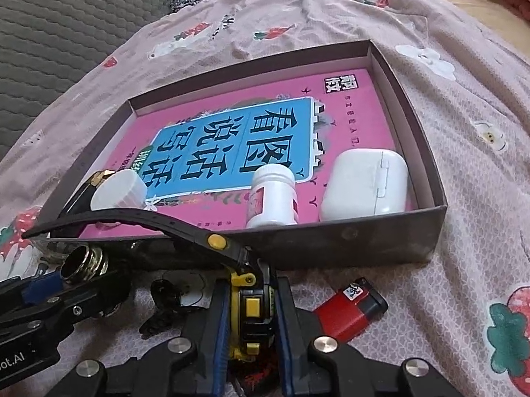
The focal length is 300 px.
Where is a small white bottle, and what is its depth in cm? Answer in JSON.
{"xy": [273, 201], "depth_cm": 14.8}
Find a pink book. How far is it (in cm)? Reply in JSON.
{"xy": [355, 113], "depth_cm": 22.3}
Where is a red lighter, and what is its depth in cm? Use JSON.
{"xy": [348, 308], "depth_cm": 13.0}
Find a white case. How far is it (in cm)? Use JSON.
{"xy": [367, 179], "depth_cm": 14.4}
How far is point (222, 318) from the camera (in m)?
0.092
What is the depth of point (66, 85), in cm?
72.2
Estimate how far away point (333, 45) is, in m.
0.265
